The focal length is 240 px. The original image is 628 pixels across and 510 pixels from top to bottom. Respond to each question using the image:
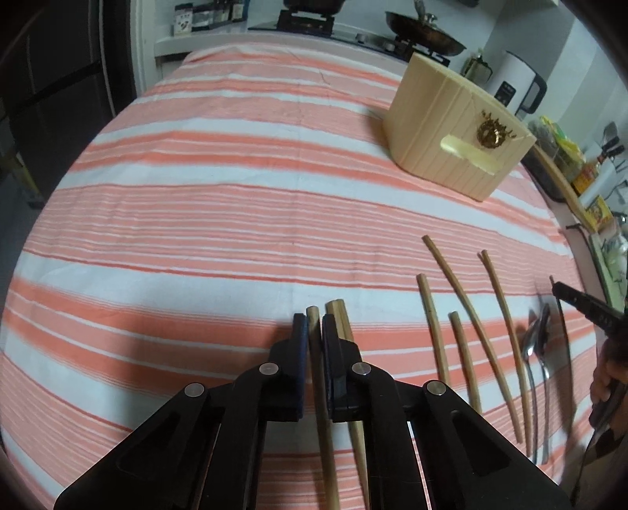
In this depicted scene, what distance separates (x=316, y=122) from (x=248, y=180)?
4.96 inches

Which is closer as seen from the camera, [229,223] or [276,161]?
[229,223]

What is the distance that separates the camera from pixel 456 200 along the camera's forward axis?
0.738 ft

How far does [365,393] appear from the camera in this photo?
71mm

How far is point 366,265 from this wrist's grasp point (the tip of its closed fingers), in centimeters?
5.6

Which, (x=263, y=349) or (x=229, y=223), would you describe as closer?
(x=263, y=349)

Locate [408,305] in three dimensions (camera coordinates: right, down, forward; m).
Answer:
(0.064, 0.031, 0.150)

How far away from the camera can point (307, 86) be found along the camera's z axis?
0.987ft

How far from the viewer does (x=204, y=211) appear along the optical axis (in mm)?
155

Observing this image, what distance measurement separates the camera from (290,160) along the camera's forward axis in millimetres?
197

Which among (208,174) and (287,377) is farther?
(208,174)

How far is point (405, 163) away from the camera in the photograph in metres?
0.223

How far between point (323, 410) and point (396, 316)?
7.4 cm

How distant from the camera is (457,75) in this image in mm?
199

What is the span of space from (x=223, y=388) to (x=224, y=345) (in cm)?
4.7

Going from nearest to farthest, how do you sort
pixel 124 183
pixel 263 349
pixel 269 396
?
1. pixel 269 396
2. pixel 263 349
3. pixel 124 183

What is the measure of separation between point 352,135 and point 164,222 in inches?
8.22

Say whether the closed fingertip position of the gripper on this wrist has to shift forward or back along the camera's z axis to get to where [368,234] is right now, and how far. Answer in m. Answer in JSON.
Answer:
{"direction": "forward", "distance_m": 0.042}

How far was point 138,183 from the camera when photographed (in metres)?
0.156

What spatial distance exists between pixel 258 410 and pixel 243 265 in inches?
3.68

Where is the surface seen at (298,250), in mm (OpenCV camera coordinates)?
(-8, -6, 154)

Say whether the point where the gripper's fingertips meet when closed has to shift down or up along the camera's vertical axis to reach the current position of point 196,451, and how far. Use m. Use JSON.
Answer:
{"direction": "down", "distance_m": 0.020}

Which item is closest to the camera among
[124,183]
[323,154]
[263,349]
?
[263,349]

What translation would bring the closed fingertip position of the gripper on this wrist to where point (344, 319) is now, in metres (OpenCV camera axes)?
(0.019, -0.001, 0.003)

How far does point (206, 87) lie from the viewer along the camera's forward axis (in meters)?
0.260

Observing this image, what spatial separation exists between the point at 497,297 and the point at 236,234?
0.734 feet

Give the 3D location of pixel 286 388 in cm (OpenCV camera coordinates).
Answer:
(-0.8, 4.3, 7.3)
